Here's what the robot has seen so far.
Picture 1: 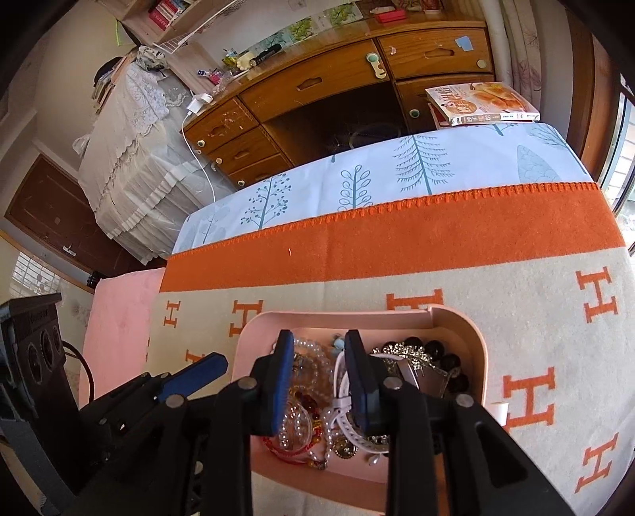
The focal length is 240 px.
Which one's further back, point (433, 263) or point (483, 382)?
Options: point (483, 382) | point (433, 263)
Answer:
point (433, 263)
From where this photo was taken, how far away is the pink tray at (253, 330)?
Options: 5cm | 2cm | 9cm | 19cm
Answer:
19cm
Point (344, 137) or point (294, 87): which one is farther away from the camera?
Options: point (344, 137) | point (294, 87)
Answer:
point (344, 137)
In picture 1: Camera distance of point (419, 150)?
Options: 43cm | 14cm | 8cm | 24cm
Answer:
24cm
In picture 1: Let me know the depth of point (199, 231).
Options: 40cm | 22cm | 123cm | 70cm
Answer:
40cm
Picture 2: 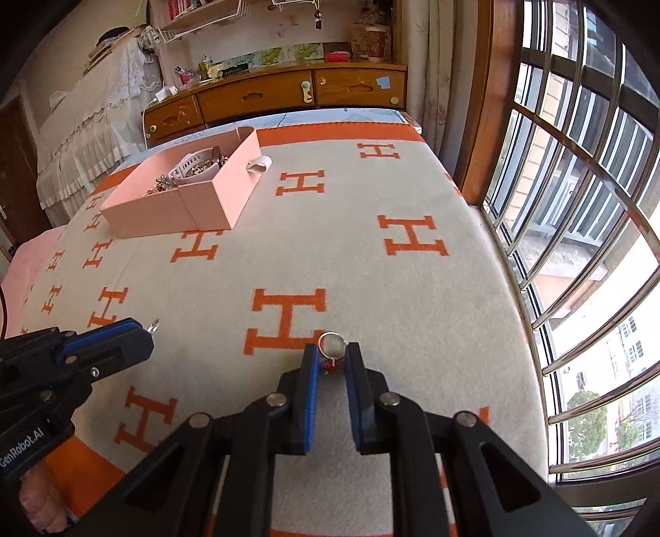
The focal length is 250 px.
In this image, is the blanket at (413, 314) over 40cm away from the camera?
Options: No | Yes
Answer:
No
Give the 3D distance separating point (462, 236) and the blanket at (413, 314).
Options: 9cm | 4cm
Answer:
9cm
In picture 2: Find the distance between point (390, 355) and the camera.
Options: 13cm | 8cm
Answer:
13cm
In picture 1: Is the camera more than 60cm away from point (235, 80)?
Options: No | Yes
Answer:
Yes
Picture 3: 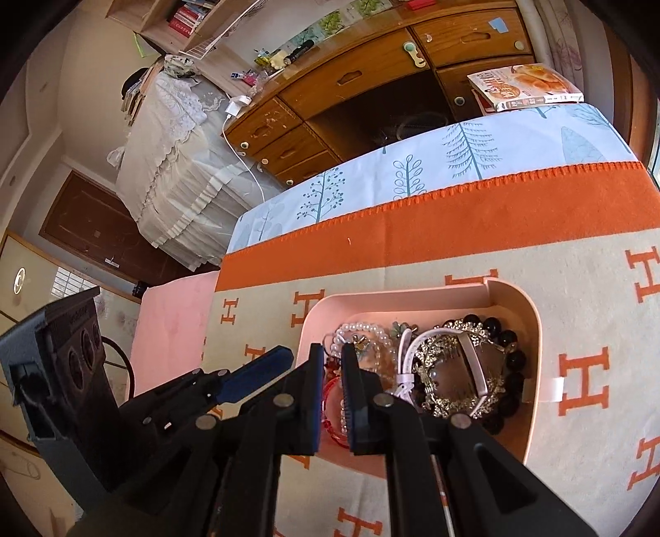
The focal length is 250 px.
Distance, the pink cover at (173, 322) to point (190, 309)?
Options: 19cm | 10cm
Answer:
19cm
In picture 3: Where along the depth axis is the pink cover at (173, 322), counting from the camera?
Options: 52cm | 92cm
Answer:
92cm
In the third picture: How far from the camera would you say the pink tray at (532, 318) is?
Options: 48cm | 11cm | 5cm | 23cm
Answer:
11cm
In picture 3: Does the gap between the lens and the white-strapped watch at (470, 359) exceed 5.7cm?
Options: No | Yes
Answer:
Yes
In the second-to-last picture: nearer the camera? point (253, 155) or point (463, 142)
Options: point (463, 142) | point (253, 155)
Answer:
point (253, 155)
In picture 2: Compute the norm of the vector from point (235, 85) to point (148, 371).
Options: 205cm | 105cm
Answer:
105cm
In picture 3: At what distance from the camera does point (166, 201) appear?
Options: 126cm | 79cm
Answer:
126cm
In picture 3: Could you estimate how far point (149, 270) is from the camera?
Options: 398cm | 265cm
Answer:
265cm
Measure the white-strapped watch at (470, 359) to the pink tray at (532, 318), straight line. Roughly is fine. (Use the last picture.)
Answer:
4cm.
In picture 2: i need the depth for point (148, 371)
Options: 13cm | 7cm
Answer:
13cm
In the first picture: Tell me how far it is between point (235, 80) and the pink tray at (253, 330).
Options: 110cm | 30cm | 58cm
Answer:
110cm
